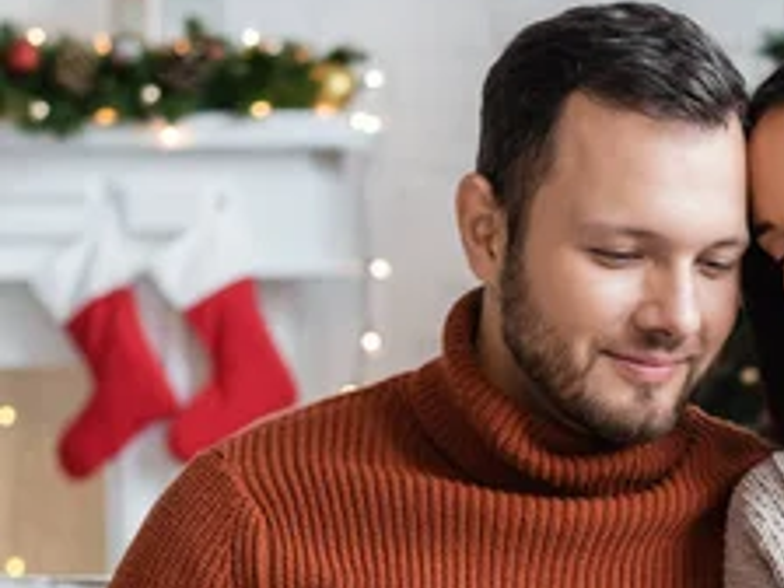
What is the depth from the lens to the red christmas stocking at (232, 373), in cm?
421.9
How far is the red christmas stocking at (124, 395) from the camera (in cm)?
421.1
